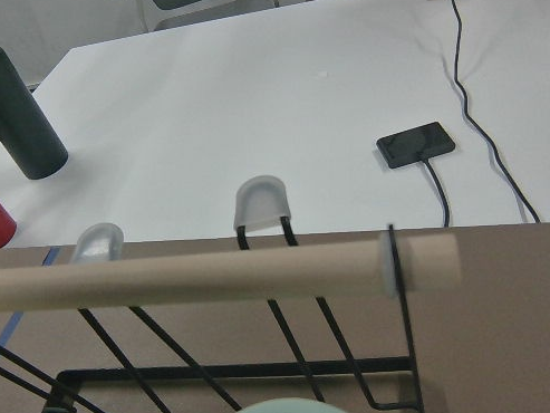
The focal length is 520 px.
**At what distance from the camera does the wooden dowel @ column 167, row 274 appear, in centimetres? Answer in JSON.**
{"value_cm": 14.7}

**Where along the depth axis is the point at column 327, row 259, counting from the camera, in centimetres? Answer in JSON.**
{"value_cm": 13.6}

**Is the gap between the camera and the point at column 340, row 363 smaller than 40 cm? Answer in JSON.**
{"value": true}

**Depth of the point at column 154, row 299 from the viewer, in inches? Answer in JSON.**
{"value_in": 5.9}

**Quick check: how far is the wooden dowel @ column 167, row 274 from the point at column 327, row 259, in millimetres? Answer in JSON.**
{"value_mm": 46}

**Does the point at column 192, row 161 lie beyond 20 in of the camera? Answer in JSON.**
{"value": true}

